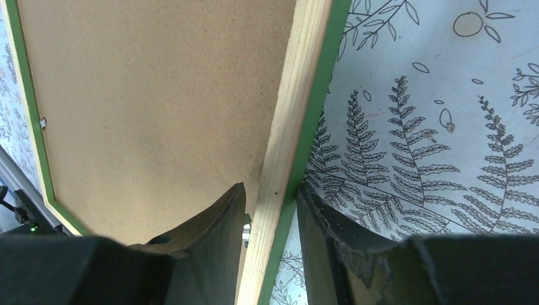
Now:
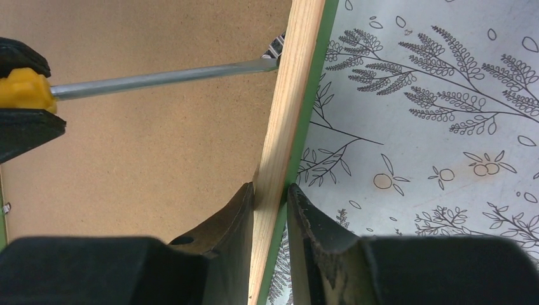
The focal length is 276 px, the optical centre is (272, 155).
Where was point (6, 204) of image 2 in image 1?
[42, 120]
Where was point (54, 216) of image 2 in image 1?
[81, 126]
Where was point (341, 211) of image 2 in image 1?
[400, 80]
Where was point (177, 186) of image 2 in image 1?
[196, 69]
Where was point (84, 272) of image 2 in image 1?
on the gripper
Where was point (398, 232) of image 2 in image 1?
[482, 102]
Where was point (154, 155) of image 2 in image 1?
[171, 33]
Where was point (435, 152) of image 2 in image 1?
out of view
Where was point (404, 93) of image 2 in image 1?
out of view
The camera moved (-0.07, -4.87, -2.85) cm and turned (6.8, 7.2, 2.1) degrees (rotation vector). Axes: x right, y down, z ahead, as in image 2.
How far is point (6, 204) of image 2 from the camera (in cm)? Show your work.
In image 1: (42, 120)
Lens distortion: small
Without the rotation = (42, 120) rotated by (-6.8, -7.2, -2.1) degrees = (-23, 161)
Disparity in y = 161 - 204 = -43 px
Pixels from centre = 161 - 155 = 6 px
Depth = (focal length · move down - pixels from centre · move ahead) / disparity = (276 · (-4.87) - 6 · (-2.85)) / (-43) = (-1344.12 - (-17.1)) / (-43) = -1327.02 / (-43) = 30.9 cm
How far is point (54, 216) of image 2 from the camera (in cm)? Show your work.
In image 1: (81, 126)
Lens distortion: small
Without the rotation = (81, 126) rotated by (-6.8, -7.2, -2.1) degrees = (25, 166)
Disparity in y = 166 - 216 = -50 px
Pixels from centre = 166 - 155 = 11 px
Depth = (focal length · move down - pixels from centre · move ahead) / disparity = (276 · (-4.87) - 11 · (-2.85)) / (-50) = (-1344.12 - (-31.35)) / (-50) = -1312.77 / (-50) = 26.3 cm
